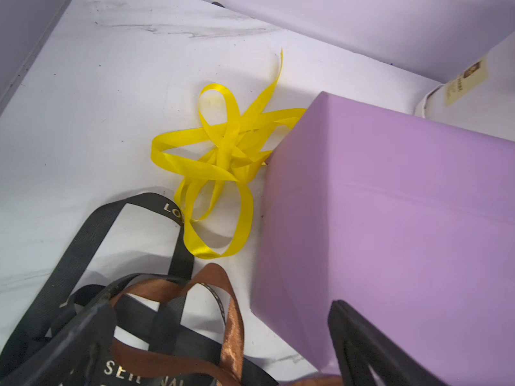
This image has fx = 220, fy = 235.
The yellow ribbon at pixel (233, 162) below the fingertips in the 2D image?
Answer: No.
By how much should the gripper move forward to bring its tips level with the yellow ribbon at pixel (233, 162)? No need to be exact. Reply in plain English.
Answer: Around 19 cm forward.
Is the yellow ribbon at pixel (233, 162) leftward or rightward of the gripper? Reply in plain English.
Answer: Easy: right.
